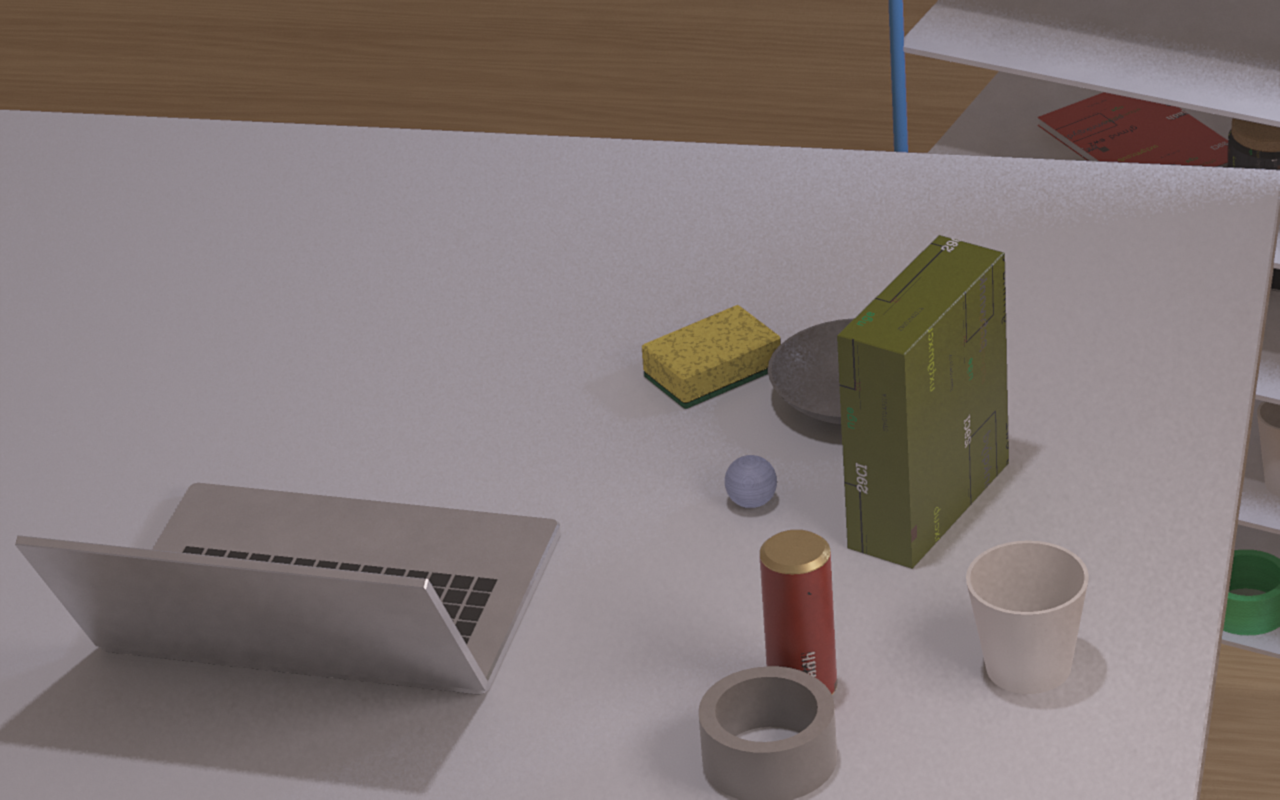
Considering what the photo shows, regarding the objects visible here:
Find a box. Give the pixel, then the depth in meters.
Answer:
(924, 400), 3.089 meters

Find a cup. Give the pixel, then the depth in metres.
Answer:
(1027, 612), 2.958 metres

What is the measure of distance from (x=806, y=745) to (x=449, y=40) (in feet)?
9.382

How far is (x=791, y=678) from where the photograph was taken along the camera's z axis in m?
2.974

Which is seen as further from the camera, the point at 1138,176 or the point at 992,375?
the point at 1138,176

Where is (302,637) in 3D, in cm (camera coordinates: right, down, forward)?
(-25.5, 18.0, 302.3)

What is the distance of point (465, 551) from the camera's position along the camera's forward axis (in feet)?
10.478

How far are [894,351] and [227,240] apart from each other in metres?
0.825

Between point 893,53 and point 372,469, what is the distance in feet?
3.515

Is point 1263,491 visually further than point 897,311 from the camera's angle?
Yes

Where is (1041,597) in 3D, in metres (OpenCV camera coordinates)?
(0.306, 0.151, 3.045)

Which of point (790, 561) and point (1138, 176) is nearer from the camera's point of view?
point (790, 561)

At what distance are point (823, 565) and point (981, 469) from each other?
1.004ft

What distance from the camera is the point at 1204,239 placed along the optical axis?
11.549ft

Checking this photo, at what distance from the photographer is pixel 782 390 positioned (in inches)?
131.19

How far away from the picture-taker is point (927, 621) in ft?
10.163

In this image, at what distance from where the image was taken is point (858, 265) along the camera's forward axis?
3.524 meters

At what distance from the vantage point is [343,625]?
2.982 m

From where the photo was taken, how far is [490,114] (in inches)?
215.10
